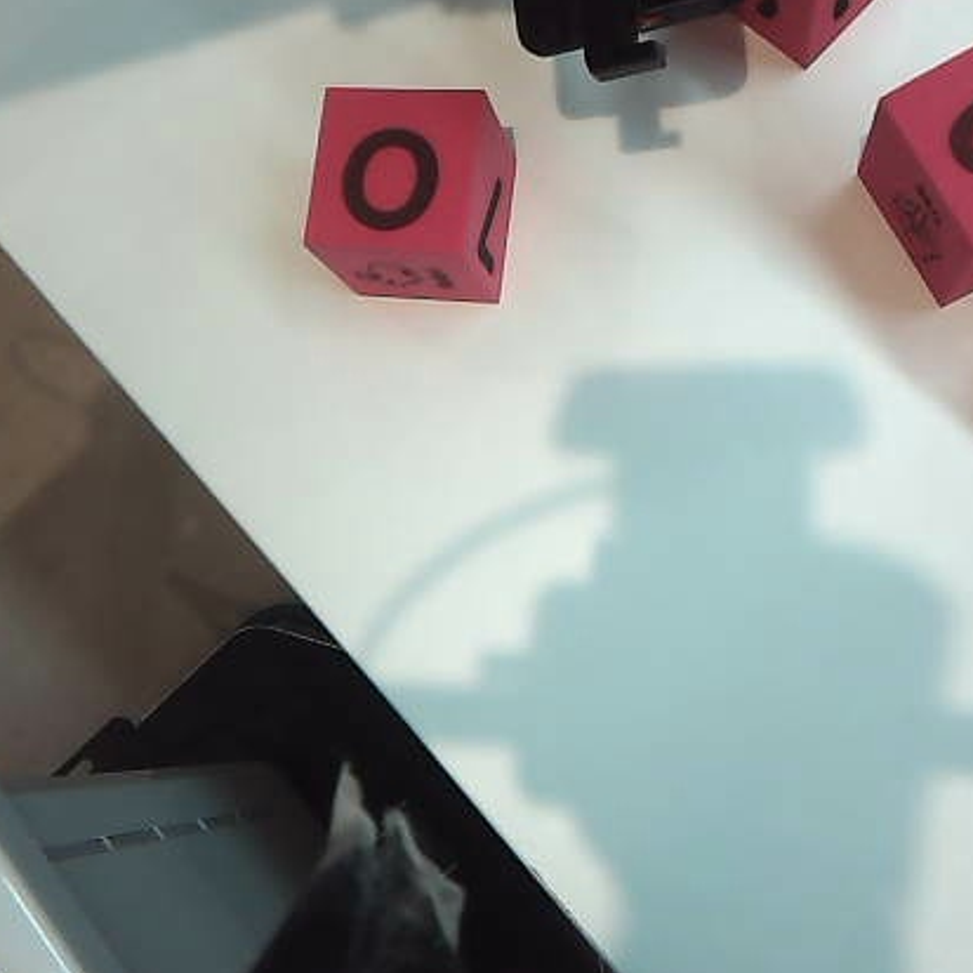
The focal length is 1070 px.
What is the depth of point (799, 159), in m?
0.341
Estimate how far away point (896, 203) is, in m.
0.316
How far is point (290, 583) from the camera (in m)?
0.357
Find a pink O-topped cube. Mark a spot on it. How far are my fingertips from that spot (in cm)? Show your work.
Where the fingertips would meet: at (374, 854), depth ≈ 9.6 cm
Pink O-topped cube: at (411, 194), depth ≈ 31.5 cm
Ahead = object depth - fingertip depth = 31.5 - 9.6 = 21.9 cm
Right of the fingertips ≈ -1.0 cm
Down from the fingertips ≈ -10.9 cm
Distance = √(ahead² + right² + down²) = √(21.9² + (-1.0)² + (-10.9)²) = 24.5 cm
